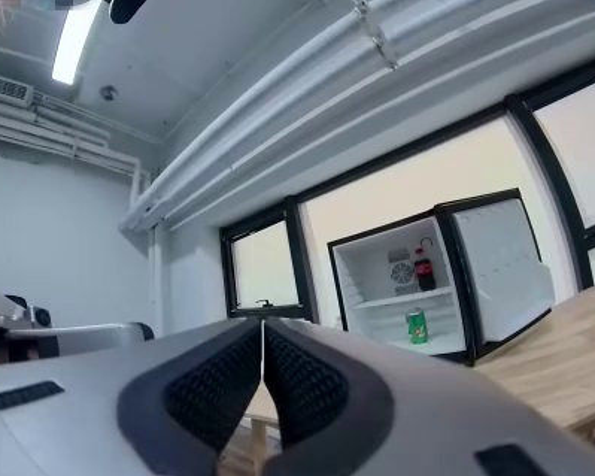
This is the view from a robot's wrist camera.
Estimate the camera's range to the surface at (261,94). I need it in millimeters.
982 mm.

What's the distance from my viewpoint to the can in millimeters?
739 mm.

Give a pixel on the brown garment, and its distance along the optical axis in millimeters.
Brown garment not found.

